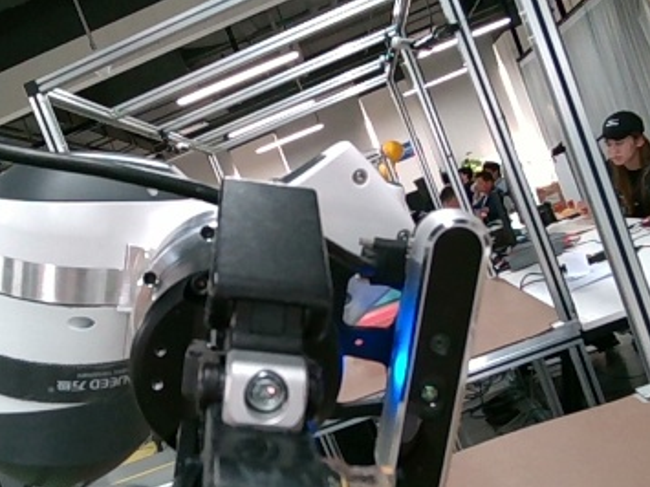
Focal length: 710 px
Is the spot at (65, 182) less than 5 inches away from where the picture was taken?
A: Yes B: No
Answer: B
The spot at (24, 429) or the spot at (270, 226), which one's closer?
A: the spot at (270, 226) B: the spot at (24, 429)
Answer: A
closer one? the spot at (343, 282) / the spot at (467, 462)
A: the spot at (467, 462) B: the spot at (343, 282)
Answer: B
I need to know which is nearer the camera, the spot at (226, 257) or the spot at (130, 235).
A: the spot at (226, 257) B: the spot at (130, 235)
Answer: A
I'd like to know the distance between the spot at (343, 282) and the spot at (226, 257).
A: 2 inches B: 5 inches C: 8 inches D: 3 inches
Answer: D
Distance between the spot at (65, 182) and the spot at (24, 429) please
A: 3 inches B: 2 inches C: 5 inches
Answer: C
